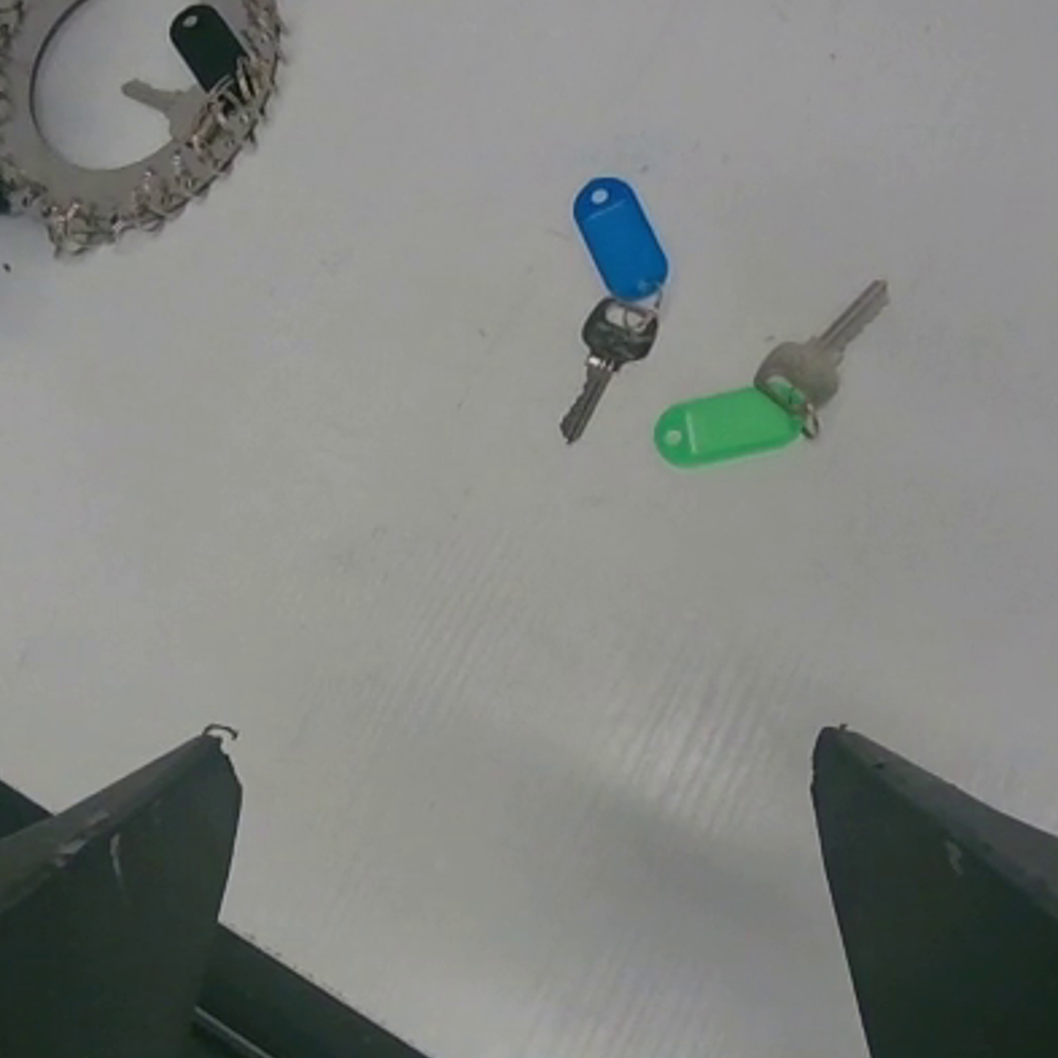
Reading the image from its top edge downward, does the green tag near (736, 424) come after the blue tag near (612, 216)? yes
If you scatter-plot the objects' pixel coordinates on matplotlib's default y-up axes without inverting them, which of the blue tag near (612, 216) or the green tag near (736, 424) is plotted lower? the blue tag
